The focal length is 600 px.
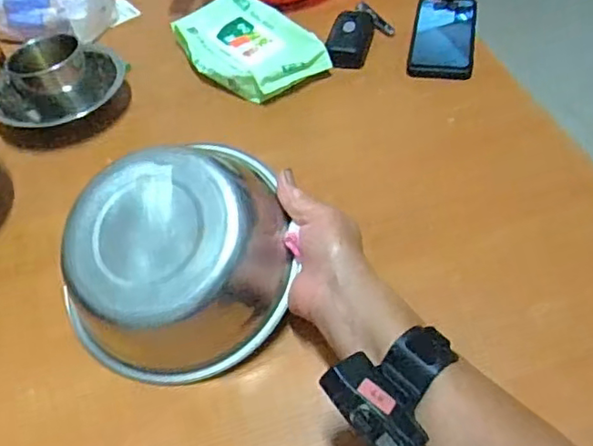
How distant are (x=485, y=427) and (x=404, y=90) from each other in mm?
425

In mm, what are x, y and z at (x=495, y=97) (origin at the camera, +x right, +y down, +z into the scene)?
(217, -137, 645)

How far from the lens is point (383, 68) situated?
0.718 m

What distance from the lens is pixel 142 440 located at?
47.2 centimetres

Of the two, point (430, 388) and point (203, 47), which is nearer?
point (430, 388)

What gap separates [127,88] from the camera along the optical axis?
2.470 feet

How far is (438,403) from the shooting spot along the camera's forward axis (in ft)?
1.266

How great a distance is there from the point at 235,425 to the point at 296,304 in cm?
10.2

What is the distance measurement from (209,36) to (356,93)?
20.6cm

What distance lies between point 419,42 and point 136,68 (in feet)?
1.179

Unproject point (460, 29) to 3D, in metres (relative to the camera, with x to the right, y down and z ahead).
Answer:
(0.204, -0.241, 0.738)

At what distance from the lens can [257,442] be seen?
1.501 feet

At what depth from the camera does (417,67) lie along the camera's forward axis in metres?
0.718

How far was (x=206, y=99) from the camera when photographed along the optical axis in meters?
0.739

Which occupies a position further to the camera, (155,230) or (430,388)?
(155,230)

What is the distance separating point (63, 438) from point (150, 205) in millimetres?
194

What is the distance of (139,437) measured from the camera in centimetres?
47.3

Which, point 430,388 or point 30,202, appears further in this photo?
point 30,202

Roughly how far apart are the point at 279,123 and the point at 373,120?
0.111 meters

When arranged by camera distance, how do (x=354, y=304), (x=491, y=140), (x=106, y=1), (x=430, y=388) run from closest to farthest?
1. (x=430, y=388)
2. (x=354, y=304)
3. (x=491, y=140)
4. (x=106, y=1)

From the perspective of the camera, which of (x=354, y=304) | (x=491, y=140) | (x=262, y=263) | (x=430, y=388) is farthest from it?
(x=491, y=140)

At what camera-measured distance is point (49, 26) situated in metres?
0.794

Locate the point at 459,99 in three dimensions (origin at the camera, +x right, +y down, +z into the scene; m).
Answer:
(0.182, -0.137, 0.663)
